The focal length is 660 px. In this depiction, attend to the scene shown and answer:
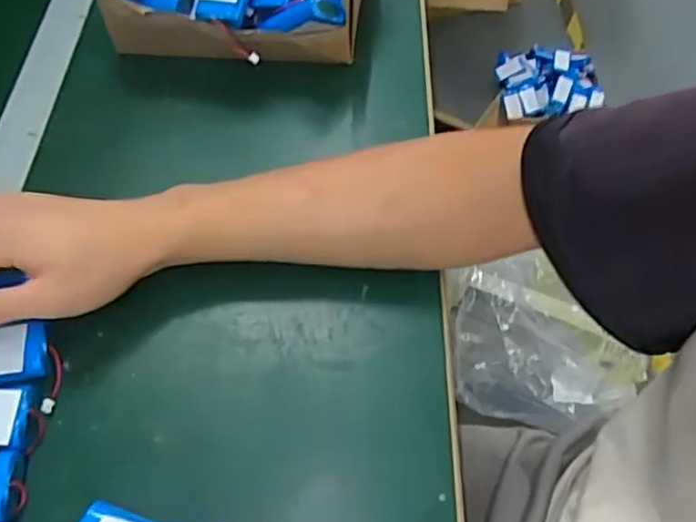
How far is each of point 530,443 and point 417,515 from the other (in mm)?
262

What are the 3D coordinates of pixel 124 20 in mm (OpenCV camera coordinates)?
(-174, -187, 504)

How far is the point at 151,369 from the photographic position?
1.296ft

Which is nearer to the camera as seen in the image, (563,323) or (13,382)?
(13,382)

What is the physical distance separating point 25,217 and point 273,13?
0.809 feet

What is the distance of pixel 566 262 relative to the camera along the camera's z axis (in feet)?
1.258

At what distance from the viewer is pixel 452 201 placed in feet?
1.278

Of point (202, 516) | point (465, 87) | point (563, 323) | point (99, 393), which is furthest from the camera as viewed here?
point (465, 87)

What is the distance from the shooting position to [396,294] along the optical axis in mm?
415

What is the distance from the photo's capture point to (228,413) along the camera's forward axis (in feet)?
1.262

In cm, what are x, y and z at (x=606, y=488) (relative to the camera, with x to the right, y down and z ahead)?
(18.0, 15.9, 46.2)

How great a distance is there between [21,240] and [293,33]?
24.9 centimetres

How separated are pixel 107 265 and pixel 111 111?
0.667ft

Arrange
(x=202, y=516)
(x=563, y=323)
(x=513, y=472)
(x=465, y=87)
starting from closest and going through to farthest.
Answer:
(x=202, y=516) < (x=513, y=472) < (x=563, y=323) < (x=465, y=87)

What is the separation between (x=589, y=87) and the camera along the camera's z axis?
1343 mm

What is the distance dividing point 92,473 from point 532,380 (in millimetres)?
639

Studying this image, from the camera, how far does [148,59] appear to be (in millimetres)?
545

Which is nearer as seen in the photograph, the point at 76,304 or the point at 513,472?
the point at 76,304

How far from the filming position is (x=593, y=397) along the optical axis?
90.8 centimetres

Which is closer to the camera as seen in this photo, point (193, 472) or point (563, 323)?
point (193, 472)

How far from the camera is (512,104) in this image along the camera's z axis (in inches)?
52.78

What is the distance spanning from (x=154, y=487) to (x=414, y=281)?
193mm

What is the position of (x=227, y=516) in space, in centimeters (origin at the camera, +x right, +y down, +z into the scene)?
(-6.4, 13.5, 34.8)
